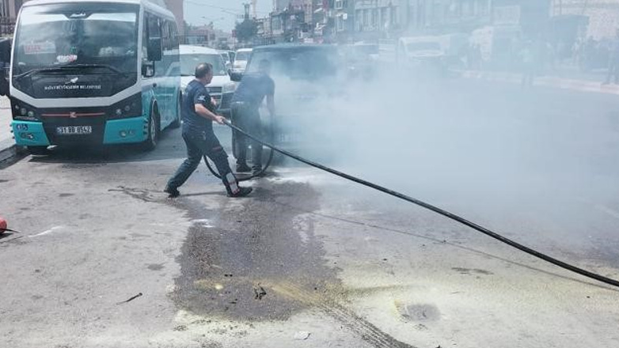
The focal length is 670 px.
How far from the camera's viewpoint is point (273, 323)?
172 inches

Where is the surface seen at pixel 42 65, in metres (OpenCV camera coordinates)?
(-4.20, -1.71, 10.29)

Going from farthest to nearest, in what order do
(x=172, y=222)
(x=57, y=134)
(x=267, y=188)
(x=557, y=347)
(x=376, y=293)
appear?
(x=57, y=134) > (x=267, y=188) > (x=172, y=222) > (x=376, y=293) > (x=557, y=347)

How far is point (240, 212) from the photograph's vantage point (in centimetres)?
722

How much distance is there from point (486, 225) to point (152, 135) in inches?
261

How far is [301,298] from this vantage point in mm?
4809

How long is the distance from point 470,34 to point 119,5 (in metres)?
30.3

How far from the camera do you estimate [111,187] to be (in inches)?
338

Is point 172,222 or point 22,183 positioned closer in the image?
point 172,222

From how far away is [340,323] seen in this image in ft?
14.4

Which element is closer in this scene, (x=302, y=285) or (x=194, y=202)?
(x=302, y=285)

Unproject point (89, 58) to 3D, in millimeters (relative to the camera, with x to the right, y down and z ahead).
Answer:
(-3488, -1840, 10409)

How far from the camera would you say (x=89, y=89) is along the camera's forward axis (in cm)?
1023

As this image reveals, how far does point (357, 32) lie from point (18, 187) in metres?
65.3

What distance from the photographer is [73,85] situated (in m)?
10.2

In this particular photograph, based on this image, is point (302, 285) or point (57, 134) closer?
point (302, 285)

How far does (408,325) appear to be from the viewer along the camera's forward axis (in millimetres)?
4355

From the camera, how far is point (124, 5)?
35.9ft

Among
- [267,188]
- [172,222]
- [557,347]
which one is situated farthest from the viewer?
[267,188]

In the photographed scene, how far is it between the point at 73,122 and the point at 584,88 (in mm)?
18222

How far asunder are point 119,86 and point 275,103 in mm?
2560

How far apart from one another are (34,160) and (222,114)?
3.90 metres

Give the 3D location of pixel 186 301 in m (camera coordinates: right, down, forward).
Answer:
(-0.87, 0.90, 4.75)
